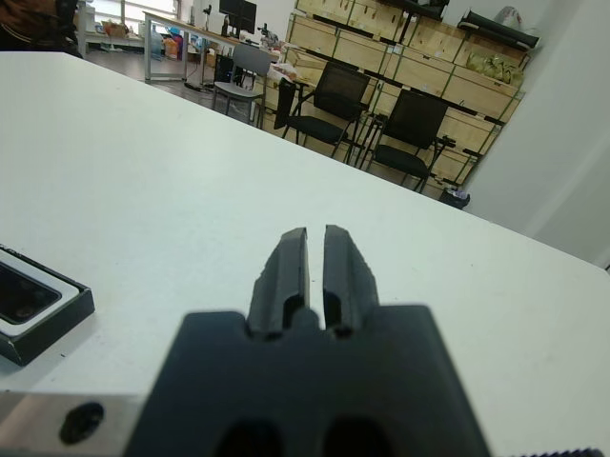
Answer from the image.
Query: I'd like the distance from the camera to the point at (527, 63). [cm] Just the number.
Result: 239
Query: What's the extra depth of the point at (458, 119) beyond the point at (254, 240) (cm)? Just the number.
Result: 222
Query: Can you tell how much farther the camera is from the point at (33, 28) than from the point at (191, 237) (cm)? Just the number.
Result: 133
